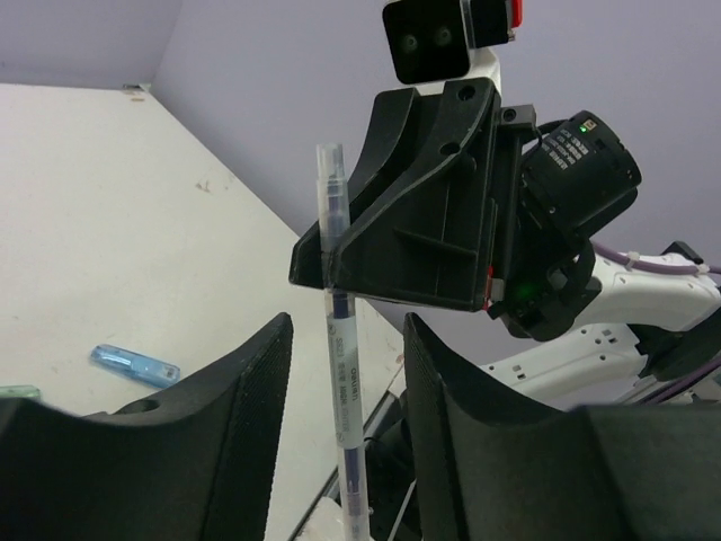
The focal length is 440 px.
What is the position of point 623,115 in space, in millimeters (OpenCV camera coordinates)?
(347, -214, 589)

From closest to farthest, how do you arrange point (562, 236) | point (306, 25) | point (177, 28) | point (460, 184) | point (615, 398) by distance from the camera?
point (460, 184) → point (562, 236) → point (615, 398) → point (306, 25) → point (177, 28)

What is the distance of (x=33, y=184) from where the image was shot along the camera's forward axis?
0.529m

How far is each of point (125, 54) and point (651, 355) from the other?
931 mm

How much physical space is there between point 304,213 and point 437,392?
76.9 cm

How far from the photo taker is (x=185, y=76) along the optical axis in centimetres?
84.0

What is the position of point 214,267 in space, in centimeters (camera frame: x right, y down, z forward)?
(-21.5, -0.9, 61.5)

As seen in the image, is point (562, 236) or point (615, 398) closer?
point (562, 236)

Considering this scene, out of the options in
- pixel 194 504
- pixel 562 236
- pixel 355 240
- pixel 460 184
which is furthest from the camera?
pixel 562 236

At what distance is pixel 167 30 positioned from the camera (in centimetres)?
81.4

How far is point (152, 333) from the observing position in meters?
0.487

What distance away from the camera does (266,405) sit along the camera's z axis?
0.108m

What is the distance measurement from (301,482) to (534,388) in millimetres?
267

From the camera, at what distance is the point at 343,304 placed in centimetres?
13.8

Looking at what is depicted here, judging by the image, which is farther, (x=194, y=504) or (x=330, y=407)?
(x=330, y=407)

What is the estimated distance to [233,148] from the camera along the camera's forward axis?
0.848 metres

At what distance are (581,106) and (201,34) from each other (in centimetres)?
66.9

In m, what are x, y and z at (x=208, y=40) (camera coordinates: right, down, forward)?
(-0.291, -0.429, 0.799)

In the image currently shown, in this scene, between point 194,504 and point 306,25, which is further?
point 306,25

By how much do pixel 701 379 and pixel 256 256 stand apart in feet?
2.194

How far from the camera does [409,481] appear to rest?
505mm

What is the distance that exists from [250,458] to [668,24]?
2.285ft

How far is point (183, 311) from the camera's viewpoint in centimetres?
53.2
